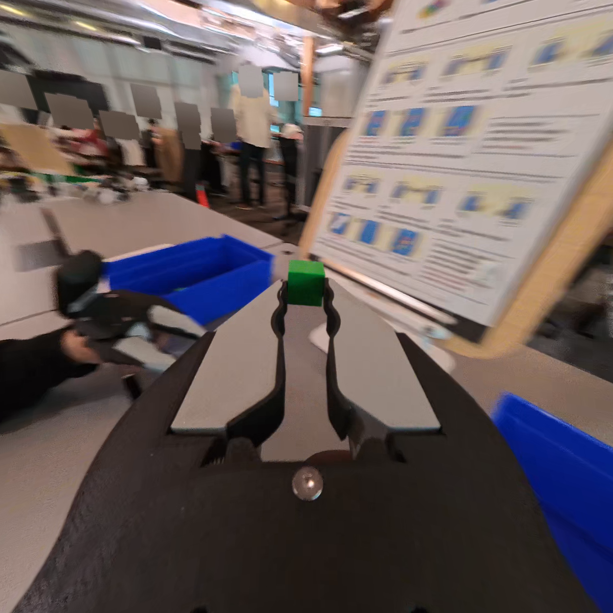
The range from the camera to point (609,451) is 23.9 centimeters.
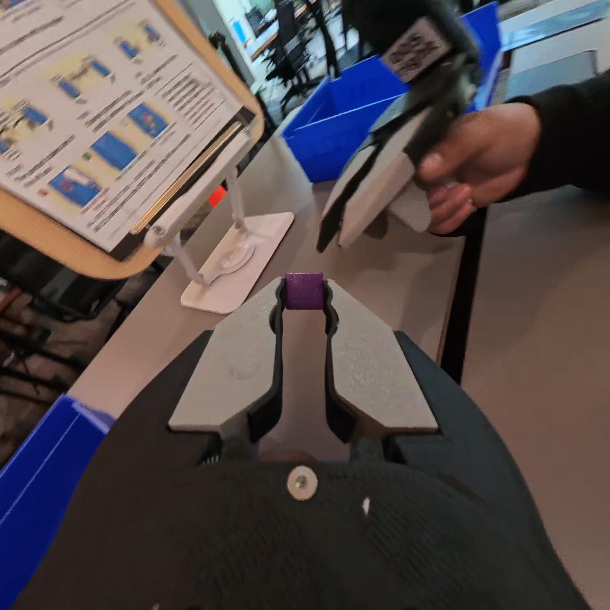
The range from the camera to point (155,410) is 6.7 centimeters.
